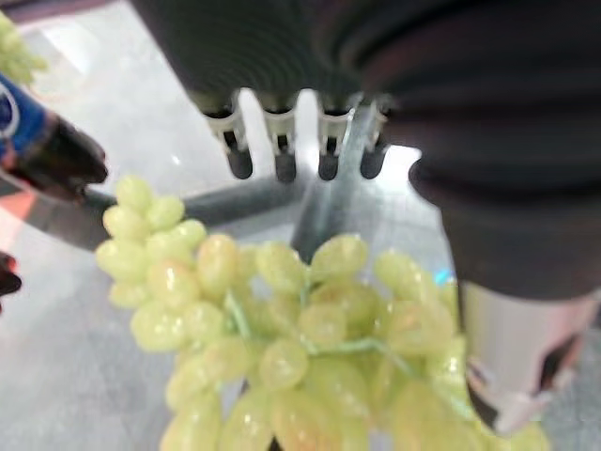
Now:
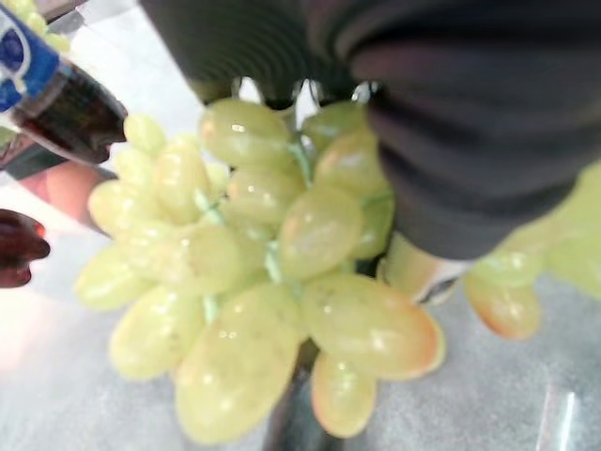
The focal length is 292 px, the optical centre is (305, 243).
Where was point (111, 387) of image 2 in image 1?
[66, 392]
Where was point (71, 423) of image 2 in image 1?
[23, 426]
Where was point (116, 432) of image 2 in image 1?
[71, 437]
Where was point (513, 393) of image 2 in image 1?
hidden
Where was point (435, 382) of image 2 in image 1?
hidden
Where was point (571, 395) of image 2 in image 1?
hidden
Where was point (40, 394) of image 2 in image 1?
out of view
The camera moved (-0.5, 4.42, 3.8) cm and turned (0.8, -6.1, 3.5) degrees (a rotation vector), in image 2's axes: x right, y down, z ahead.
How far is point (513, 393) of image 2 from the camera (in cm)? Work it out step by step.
Same point in image 1: hidden, so can't triangulate
Depth by eye ≈ 41.0 cm
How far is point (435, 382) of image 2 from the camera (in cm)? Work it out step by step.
Same point in image 1: hidden, so can't triangulate
Depth by eye ≈ 44.3 cm
